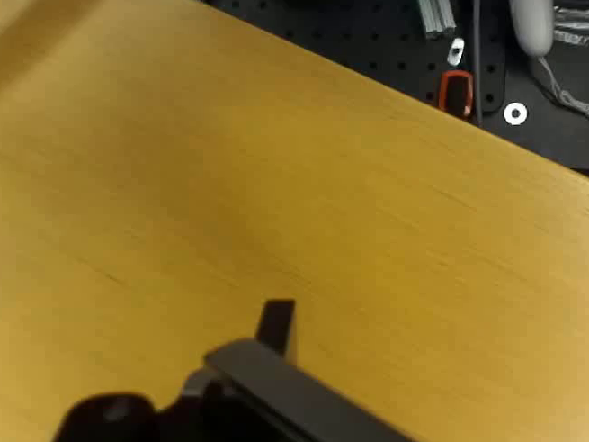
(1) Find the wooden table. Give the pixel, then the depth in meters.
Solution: x=310, y=202, 0.448 meters
